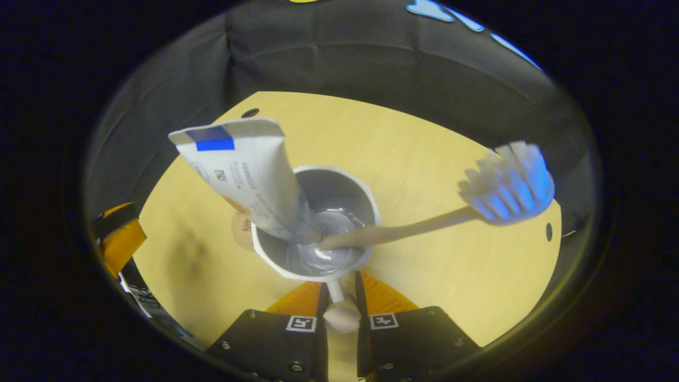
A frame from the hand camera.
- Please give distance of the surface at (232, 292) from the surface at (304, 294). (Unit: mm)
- 181 mm
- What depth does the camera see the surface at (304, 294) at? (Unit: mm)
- 101 mm
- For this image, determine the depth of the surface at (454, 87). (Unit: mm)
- 260 mm
